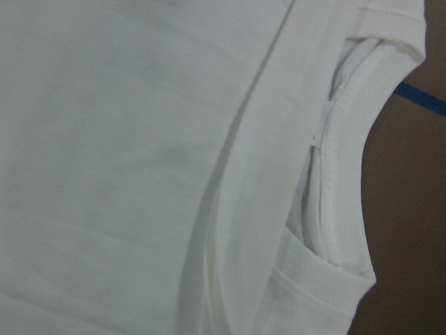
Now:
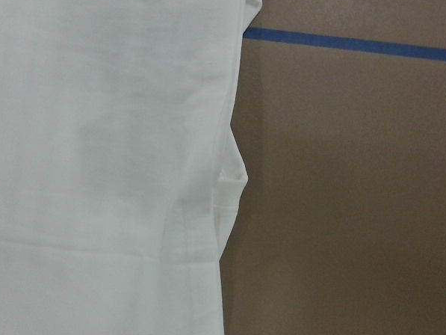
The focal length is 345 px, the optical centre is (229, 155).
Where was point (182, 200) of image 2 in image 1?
[284, 289]
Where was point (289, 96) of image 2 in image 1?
[431, 180]
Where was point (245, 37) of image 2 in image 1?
[394, 91]
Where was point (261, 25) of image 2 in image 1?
[414, 84]
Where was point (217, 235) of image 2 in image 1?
out of view
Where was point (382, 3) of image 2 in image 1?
out of view
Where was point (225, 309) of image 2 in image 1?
out of view
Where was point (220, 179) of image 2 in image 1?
[337, 270]
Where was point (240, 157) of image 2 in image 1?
[365, 244]
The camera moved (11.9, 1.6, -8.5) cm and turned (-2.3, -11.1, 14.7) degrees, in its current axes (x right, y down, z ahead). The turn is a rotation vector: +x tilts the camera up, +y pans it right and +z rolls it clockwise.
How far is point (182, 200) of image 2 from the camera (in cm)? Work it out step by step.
In image 1: (284, 289)
Lens distortion: small
With the camera's turn undone = (284, 289) rotated by (2.3, 11.1, -14.7) degrees = (386, 253)
Shift in x = 386 − 182 = 204 px
Pixels from centre = 386 − 229 = 157 px
Depth = (focal length × move right − pixels from centre × move ahead) ÷ shift = (345 × 11.9 − 157 × (-8.5)) ÷ 204 = (4105.5 − (-1334.5)) ÷ 204 = 5440 ÷ 204 = 26.7 cm
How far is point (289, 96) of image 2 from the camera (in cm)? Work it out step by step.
In image 1: (431, 180)
Lens distortion: small
With the camera's turn undone = (431, 180) rotated by (2.3, 11.1, -14.7) degrees = (531, 100)
Shift in x = 531 − 289 = 242 px
Pixels from centre = 531 − 229 = 302 px
Depth = (focal length × move right − pixels from centre × move ahead) ÷ shift = (345 × 11.9 − 302 × (-8.5)) ÷ 242 = (4105.5 − (-2567)) ÷ 242 = 6672.5 ÷ 242 = 27.6 cm
